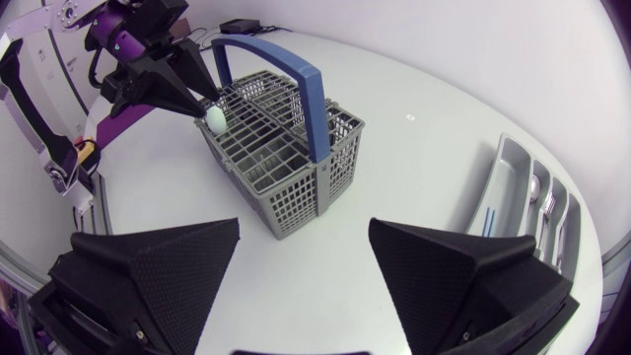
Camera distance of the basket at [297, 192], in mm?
233mm

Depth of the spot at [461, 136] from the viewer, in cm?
39.3cm

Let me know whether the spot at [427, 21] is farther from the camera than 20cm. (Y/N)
Y

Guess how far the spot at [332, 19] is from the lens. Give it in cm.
70.8cm

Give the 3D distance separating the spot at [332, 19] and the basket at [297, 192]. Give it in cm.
75.8cm

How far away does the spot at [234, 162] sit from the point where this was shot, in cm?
23.7cm

